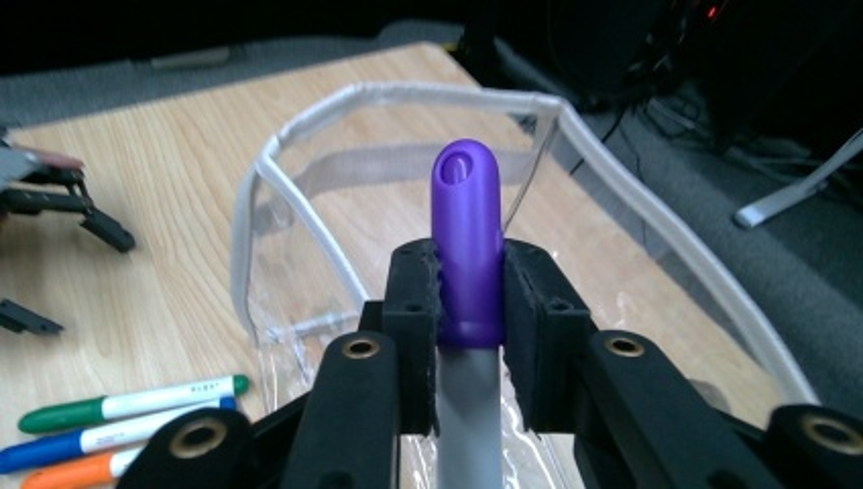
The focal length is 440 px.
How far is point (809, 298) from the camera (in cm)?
132.5
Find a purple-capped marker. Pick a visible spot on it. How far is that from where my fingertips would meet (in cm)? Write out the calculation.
Where the fingertips would meet: pixel (465, 270), depth ≈ 11.2 cm
Purple-capped marker: pixel (465, 176), depth ≈ 11.5 cm
Ahead = object depth - fingertip depth = 11.5 - 11.2 = 0.3 cm
Right of the fingertips ≈ 0.0 cm
Down from the fingertips ≈ -2.4 cm
Straight-line distance = √(ahead² + right² + down²) = √(0.3² + 0.0² + (-2.4)²) = 2.4 cm
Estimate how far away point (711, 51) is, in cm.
168.4
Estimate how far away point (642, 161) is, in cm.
157.0
